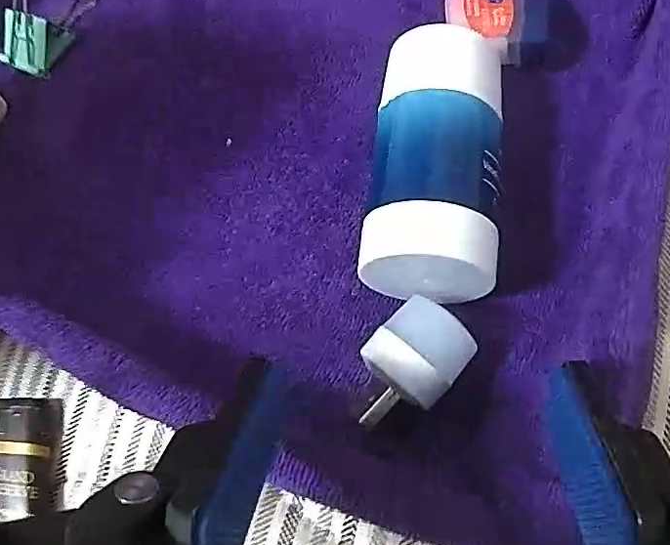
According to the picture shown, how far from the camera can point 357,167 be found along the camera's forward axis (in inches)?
7.47

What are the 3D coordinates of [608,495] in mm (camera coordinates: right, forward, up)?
(39, 78, -34)

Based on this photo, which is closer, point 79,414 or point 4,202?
point 79,414

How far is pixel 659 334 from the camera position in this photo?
0.507ft

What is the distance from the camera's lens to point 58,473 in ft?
0.577

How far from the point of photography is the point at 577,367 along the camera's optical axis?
10.8 centimetres

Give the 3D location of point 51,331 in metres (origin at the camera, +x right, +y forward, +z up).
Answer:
(-0.078, 0.151, -0.017)

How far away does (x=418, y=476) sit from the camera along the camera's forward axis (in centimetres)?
14.9

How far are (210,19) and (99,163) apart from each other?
0.077 metres

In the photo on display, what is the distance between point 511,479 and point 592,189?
0.089 m

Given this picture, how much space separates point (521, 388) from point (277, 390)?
0.070 meters

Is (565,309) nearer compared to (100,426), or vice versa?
(565,309)

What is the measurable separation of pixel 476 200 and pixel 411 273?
0.024 m

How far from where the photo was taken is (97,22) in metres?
0.253

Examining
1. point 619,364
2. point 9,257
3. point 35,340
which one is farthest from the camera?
point 9,257

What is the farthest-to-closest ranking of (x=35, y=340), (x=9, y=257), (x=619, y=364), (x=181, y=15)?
(x=181, y=15), (x=9, y=257), (x=35, y=340), (x=619, y=364)

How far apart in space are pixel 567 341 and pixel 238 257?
0.101 metres

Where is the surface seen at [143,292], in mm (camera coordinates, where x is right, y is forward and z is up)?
(-63, 190, -7)

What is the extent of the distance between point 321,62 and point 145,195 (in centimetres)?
8.0

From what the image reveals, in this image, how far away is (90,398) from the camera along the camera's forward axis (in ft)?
0.601

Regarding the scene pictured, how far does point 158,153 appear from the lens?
0.211m

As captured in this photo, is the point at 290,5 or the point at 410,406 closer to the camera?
the point at 410,406

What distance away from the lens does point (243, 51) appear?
8.77 inches
